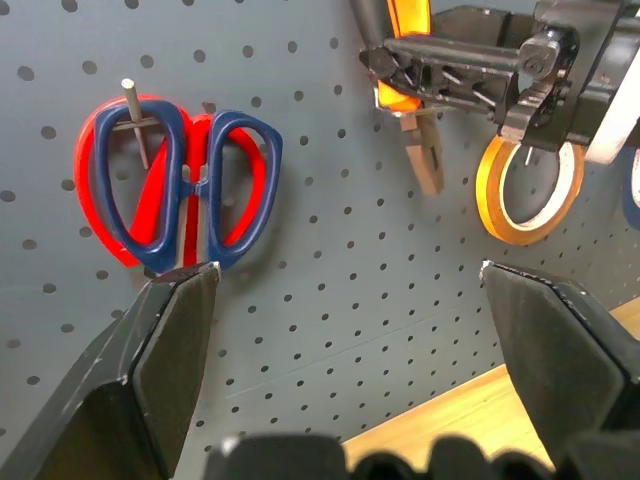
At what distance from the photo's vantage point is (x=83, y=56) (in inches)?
6.79

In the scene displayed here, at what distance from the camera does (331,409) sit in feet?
1.030

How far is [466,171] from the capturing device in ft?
0.932

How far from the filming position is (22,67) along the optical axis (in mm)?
166

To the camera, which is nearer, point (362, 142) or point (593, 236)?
point (362, 142)

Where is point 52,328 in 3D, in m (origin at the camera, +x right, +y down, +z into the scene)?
(-0.141, 0.045, 0.207)

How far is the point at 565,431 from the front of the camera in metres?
0.072

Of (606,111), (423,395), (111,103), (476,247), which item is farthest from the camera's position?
(423,395)

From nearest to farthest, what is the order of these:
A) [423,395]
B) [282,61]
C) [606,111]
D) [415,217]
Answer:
[606,111], [282,61], [415,217], [423,395]

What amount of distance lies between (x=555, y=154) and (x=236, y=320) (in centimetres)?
27.9

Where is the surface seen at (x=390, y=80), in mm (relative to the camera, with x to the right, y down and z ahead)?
(35, -80, 191)

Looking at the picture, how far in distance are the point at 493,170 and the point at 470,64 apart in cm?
14.5

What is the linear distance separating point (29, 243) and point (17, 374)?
0.251ft

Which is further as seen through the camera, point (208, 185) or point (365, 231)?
point (365, 231)

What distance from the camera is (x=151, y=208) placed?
0.611 feet

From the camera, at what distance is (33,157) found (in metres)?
0.178

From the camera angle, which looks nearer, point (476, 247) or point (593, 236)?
point (476, 247)

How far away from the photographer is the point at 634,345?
0.065 meters

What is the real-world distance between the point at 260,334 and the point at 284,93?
15.1 centimetres

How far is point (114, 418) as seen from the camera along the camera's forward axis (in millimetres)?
61

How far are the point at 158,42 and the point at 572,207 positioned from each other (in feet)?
1.159

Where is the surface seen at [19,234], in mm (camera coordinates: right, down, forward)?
(-143, -4, 186)

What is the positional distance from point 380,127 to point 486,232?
0.137 metres
